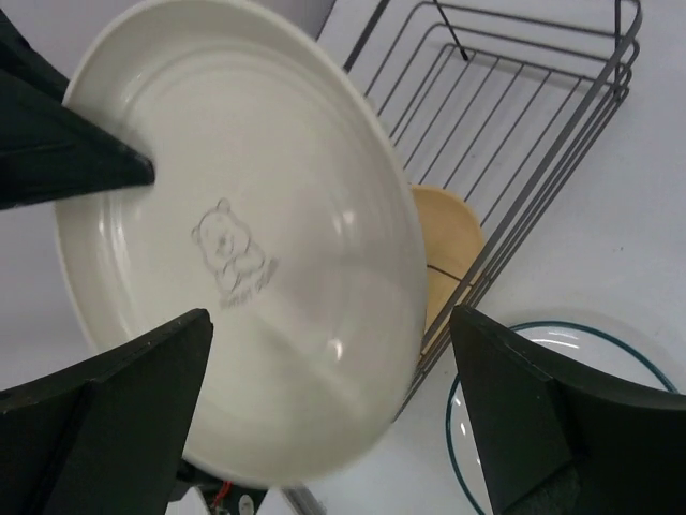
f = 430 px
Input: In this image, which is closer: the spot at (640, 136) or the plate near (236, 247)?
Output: Going with the plate near (236, 247).
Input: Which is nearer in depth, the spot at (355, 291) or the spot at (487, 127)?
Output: The spot at (355, 291).
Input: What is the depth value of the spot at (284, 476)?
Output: Roughly 6.8 inches.
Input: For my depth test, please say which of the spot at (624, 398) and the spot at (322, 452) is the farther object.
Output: The spot at (322, 452).
